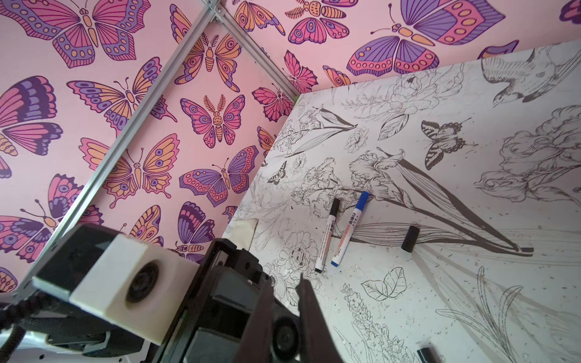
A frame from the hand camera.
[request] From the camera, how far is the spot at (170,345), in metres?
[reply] It's 0.134m away.
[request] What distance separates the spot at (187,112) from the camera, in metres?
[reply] Somewhere near 0.662m.
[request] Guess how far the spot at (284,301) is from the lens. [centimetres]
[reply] About 40.6cm from the camera.
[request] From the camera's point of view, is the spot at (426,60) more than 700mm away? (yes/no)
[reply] no
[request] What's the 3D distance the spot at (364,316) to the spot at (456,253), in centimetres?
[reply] Just about 14.6cm.
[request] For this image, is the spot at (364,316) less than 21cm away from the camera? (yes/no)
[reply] no
